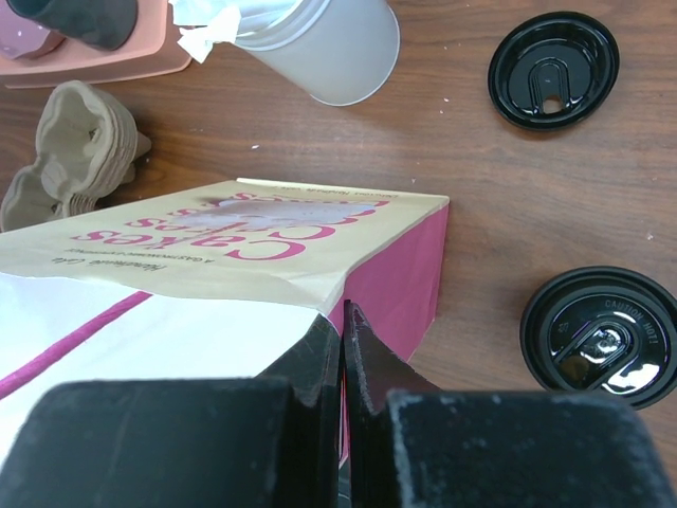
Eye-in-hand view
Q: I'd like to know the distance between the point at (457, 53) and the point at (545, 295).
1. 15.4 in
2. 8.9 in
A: 2.
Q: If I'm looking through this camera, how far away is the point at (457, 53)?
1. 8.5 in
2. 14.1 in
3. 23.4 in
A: 2.
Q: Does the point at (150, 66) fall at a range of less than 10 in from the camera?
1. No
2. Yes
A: 1.
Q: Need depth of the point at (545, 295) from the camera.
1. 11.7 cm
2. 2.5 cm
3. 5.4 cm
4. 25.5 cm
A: 4.
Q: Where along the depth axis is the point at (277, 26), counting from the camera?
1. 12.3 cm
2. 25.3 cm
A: 2.
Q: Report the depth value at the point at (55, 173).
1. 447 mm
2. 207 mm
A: 1.
